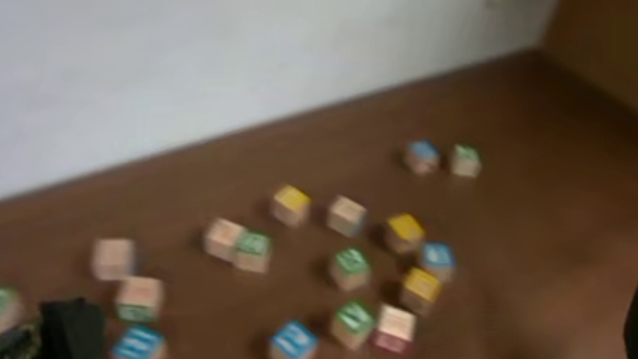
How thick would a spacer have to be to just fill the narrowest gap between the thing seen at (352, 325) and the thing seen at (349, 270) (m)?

0.037 m

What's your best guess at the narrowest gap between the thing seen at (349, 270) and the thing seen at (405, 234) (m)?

0.040 m

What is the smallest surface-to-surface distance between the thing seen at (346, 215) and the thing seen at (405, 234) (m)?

0.028 m

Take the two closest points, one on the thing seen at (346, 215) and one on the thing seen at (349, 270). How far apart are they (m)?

0.014 m

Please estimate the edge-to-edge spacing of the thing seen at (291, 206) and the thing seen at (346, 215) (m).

0.028 m

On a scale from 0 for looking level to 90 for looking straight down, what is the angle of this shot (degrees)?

44 degrees

